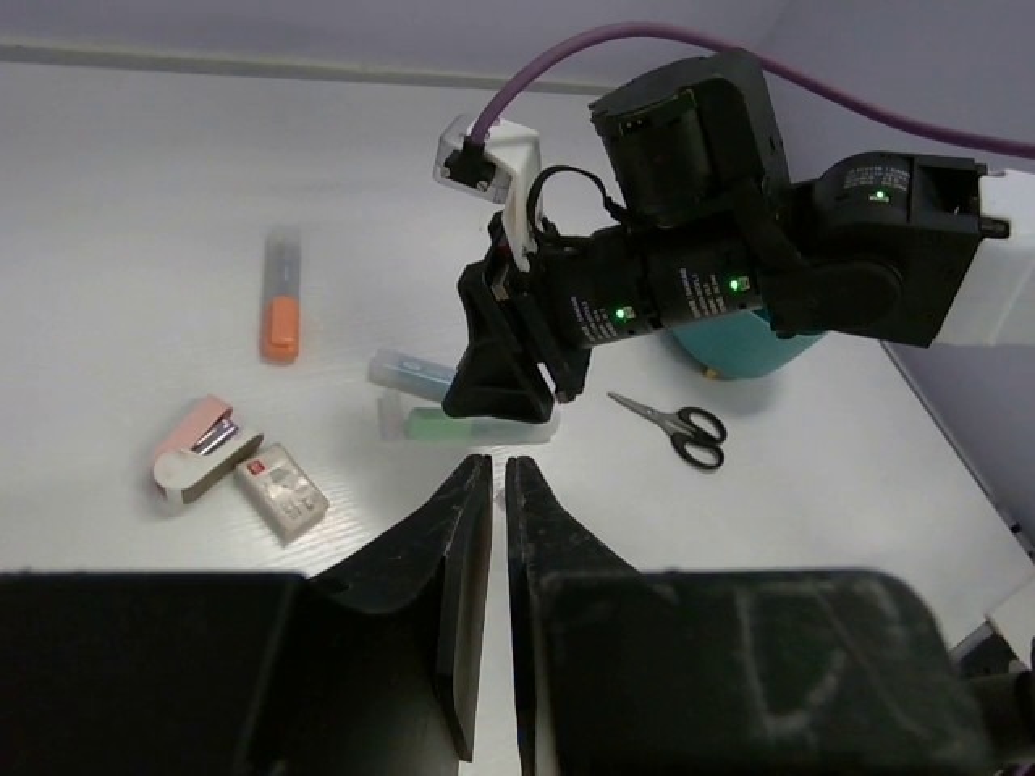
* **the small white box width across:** 3 centimeters
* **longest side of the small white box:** 6 centimeters
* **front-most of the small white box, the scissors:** the small white box
